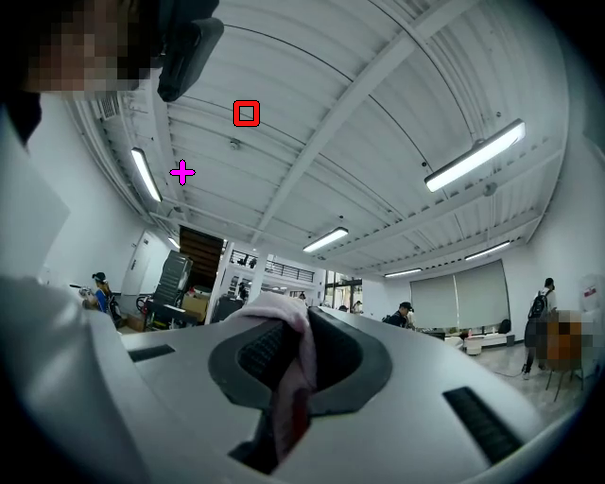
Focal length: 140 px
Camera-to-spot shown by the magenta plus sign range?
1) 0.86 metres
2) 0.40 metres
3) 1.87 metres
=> 3) 1.87 metres
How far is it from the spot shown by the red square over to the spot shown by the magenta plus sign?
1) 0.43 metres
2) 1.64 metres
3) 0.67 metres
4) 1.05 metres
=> 2) 1.64 metres
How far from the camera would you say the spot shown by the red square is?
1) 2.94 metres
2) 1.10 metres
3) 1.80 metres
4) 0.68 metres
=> 2) 1.10 metres
